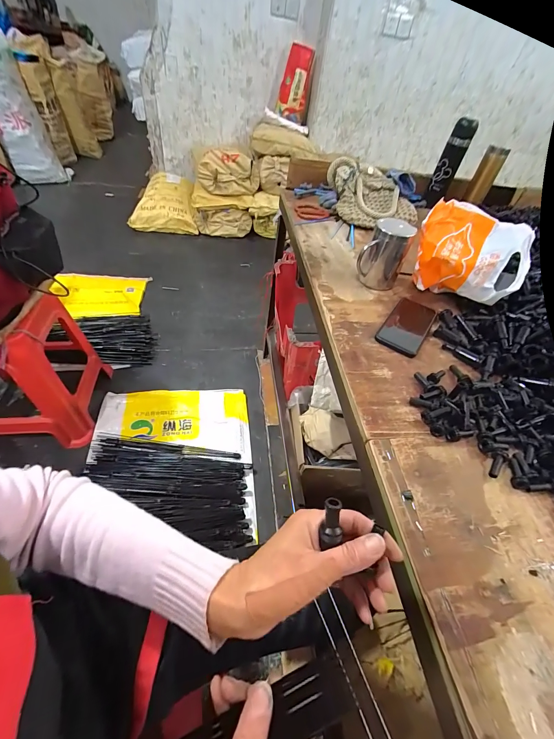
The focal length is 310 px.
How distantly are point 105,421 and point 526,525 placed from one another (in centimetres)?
120.6

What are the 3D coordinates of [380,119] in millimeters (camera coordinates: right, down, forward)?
(650, -1570, 1926)

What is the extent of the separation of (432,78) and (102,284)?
2.25 m

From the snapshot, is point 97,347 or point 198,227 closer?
point 97,347

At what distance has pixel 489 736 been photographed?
0.771 ft

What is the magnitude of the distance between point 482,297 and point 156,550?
64.5 cm

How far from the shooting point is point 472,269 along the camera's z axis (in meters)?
0.55

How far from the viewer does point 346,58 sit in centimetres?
177.1

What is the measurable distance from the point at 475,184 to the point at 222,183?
1.48 m

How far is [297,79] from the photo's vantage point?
1828mm

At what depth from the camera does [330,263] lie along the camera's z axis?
2.295ft

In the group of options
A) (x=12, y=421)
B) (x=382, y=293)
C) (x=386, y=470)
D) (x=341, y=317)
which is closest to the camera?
(x=386, y=470)

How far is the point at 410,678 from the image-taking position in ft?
2.52

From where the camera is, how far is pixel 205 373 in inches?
54.43

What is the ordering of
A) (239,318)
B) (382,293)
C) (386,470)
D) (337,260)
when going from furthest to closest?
(239,318), (337,260), (382,293), (386,470)

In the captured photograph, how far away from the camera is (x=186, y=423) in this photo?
1183 mm

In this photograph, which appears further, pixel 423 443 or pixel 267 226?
pixel 267 226

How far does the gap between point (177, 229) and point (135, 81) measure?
1025 mm

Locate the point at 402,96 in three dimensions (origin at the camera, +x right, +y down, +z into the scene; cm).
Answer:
(76.2, -165.3, 186.1)

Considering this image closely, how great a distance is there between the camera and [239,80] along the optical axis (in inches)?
74.03

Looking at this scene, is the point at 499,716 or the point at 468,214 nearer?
the point at 499,716

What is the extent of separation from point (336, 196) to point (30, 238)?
81.0cm

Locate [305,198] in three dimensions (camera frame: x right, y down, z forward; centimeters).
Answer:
(8.6, -51.3, 92.1)
